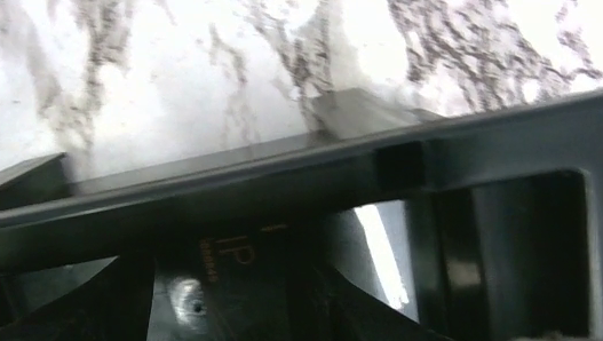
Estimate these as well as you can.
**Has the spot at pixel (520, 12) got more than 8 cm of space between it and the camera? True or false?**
True.

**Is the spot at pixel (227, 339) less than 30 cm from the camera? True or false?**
True.

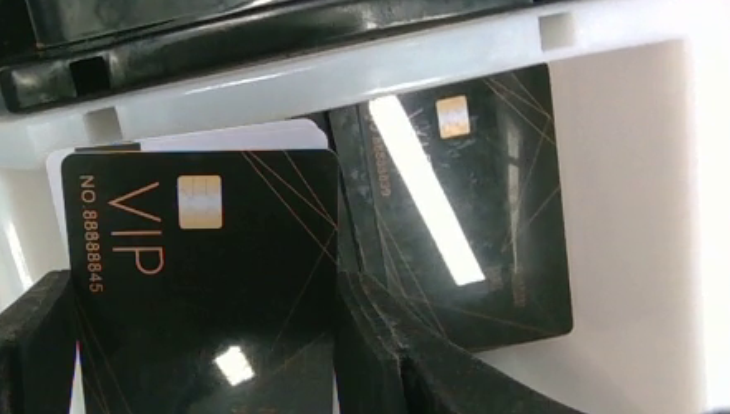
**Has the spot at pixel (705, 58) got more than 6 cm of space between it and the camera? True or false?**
True.

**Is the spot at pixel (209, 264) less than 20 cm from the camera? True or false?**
True.

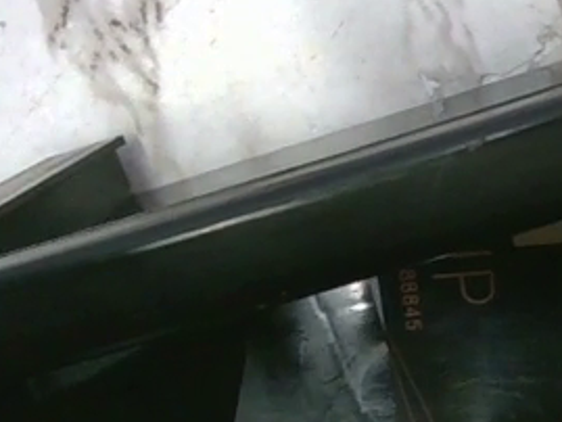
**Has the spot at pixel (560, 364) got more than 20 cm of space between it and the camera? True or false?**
False.

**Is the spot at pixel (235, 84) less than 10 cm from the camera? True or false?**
False.

